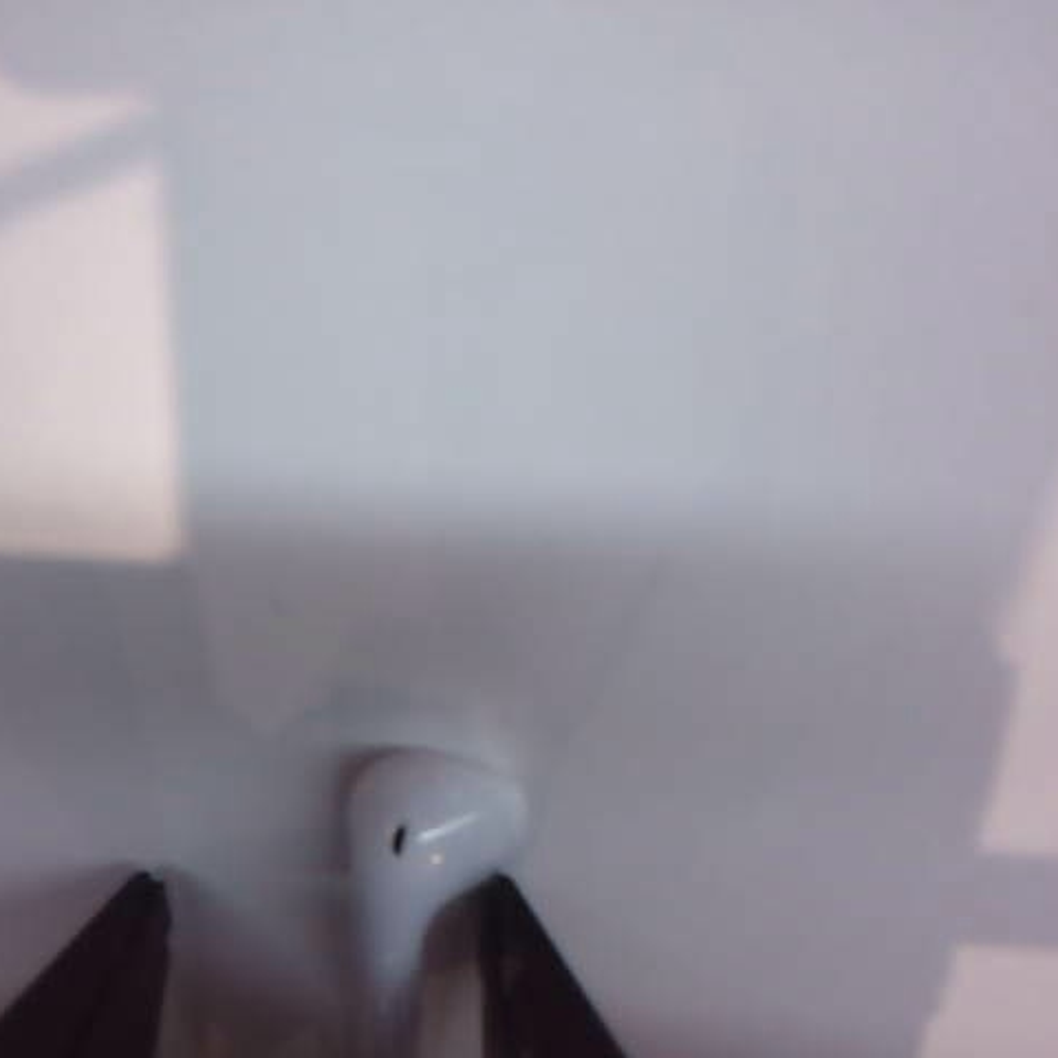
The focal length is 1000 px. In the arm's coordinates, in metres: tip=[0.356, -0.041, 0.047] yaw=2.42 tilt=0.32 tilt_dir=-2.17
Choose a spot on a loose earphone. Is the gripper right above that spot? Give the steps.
Loose earphone: pixel (424, 851)
Going straight down, the gripper lands at: (329, 915)
Offset right in the picture ≈ 0.010 m
Offset up in the picture ≈ 0.009 m
Picture right, in the arm's axes = (cos(yaw), sin(yaw)) = (cos(2.42), sin(2.42)) = (-0.751, 0.661)
Picture up, in the arm's axes = (-sin(yaw), cos(yaw)) = (-0.661, -0.751)
Move = offset right × picture right + offset up × picture up = 0.010 × (-0.751, 0.661) + 0.009 × (-0.661, -0.751) = (-0.013, 0.000) m
Target = tip + move = (0.356, -0.041) + (-0.013, 0.000) = (0.343, -0.041) m
Distance to move = √((-0.013)² + 0.000²) = 0.013 m
Lined up (within 0.02 m)? 0.013 < 0.02, so yes
